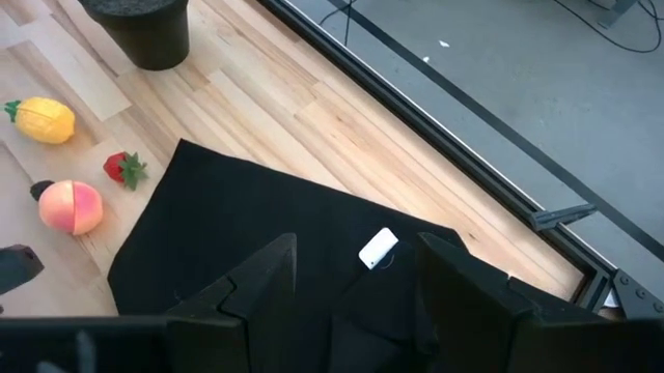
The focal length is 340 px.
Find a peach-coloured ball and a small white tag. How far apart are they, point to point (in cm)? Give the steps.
Peach-coloured ball: at (70, 200), depth ≈ 31.8 cm
Small white tag: at (384, 241), depth ≈ 38.1 cm
Offset across the image ≈ 31.2 cm
Depth offset = 38.1 - 31.8 = 6.3 cm
Straight-line distance = √(offset across the image² + depth offset²) = √(31.2² + 6.3²) = 31.8 cm
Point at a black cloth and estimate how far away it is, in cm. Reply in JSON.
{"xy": [226, 203], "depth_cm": 38.0}
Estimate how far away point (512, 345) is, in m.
0.062
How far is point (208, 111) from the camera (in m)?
0.436
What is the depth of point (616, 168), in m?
1.598
